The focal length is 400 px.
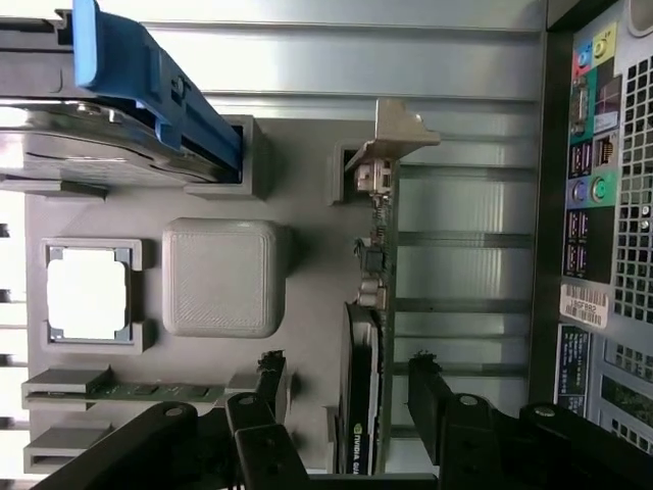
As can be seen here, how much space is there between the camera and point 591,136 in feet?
0.665

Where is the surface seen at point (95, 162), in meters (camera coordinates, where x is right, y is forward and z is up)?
(-0.079, 0.137, 0.030)

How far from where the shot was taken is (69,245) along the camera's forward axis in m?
0.222

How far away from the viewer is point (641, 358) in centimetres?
17.9

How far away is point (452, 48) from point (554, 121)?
0.071m

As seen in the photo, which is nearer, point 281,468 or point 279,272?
point 281,468

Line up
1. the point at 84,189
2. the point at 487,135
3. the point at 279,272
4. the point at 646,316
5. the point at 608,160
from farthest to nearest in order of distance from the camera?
the point at 487,135, the point at 84,189, the point at 608,160, the point at 646,316, the point at 279,272

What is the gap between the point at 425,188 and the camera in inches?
9.38

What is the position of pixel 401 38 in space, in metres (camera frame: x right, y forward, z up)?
(0.044, 0.233, 0.124)

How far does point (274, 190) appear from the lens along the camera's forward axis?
234 mm

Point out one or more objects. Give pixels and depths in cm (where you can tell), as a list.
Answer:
- hard drive [61,153]
- processor [87,290]: 22.1 cm
- memory stick [144,388]: 23.0 cm
- grey parts tray [306,204]: 23.4 cm
- gpu [365,347]: 16.3 cm

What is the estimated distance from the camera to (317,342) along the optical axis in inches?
9.43

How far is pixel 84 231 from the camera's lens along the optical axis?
0.767 ft

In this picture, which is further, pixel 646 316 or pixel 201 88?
pixel 201 88

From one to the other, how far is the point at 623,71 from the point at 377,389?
0.181 m

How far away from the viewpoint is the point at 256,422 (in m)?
0.093

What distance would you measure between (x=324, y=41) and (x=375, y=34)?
1.18 inches

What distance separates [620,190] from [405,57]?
0.437ft
